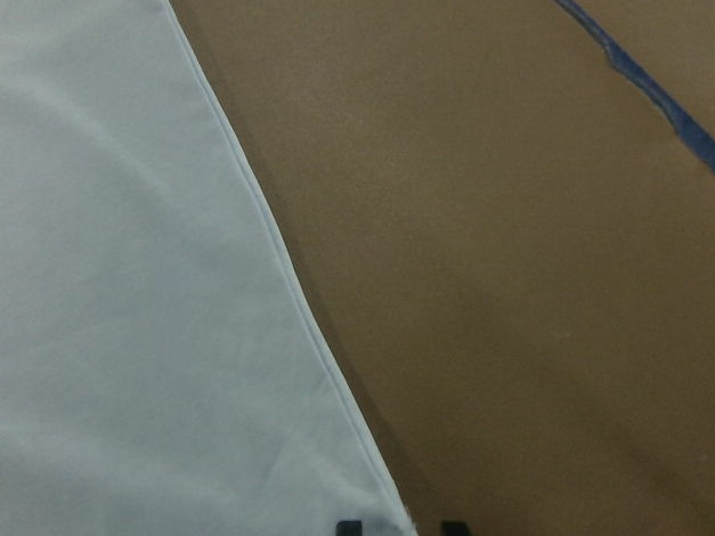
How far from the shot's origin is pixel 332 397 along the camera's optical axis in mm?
180

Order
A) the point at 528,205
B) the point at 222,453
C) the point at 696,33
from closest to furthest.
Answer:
the point at 222,453 → the point at 528,205 → the point at 696,33

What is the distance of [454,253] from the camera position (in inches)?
7.75

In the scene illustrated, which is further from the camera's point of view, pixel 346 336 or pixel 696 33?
pixel 696 33

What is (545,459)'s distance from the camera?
0.166 meters

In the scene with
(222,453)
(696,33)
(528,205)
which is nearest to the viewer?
(222,453)

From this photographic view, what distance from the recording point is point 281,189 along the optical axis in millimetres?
217

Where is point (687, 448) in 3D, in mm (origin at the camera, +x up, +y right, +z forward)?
(-56, 102, 162)

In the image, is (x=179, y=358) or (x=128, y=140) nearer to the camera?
(x=179, y=358)

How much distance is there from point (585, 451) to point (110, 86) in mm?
252

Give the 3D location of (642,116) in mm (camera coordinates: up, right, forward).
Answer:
(60, 114, 210)

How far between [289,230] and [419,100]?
80 mm

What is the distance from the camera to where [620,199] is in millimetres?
197

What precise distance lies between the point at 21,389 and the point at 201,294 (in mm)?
74

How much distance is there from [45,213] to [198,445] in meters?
0.124

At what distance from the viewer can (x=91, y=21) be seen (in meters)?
0.271

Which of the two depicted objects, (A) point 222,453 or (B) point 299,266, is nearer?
(A) point 222,453

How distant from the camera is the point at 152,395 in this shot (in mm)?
189

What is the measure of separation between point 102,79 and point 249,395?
17.3cm

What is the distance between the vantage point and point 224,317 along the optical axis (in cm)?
19.7

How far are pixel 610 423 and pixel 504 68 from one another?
14.9cm

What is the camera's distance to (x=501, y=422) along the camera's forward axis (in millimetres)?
172

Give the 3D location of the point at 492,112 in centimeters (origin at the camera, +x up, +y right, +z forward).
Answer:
(6.5, 5.6, 21.9)
